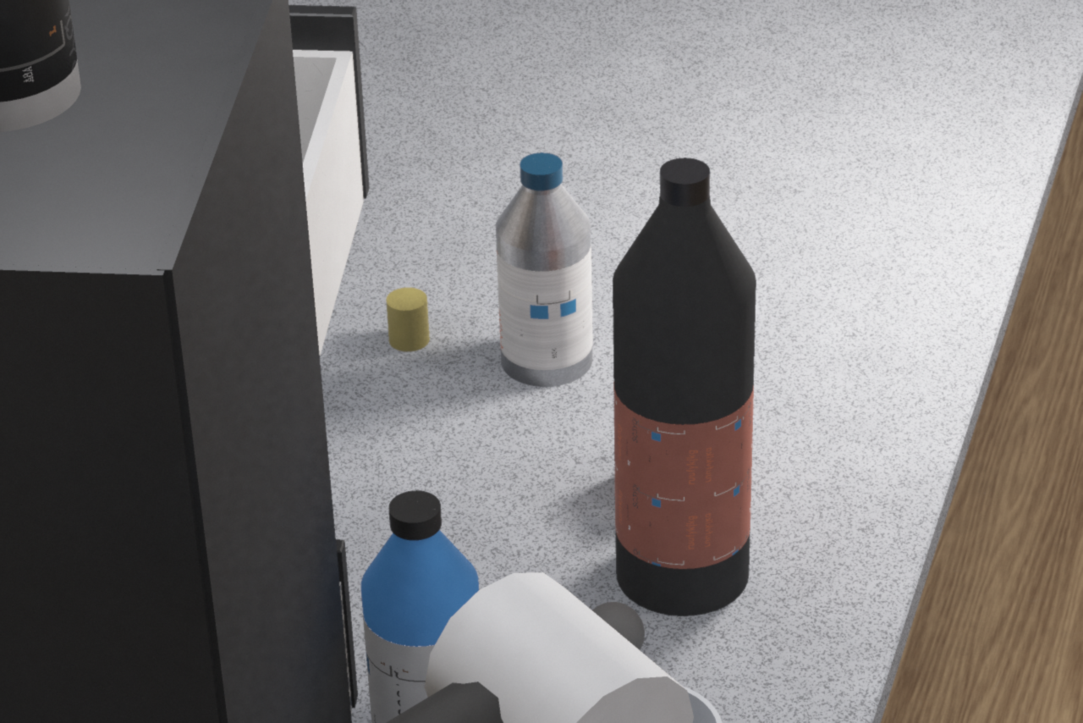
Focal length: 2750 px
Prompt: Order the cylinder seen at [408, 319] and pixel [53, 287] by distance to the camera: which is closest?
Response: Should be pixel [53, 287].

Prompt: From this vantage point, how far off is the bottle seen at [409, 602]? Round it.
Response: About 1.6 m from the camera.

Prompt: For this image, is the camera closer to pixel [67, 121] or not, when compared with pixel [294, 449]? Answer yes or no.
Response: yes

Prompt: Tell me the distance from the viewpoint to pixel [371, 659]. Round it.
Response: It's roughly 1.6 m from the lens.

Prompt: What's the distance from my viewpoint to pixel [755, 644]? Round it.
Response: That's 1.8 m.

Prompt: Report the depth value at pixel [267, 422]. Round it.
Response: It's 1.3 m away.

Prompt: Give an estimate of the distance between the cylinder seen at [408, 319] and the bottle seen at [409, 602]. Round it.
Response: I get 0.5 m.

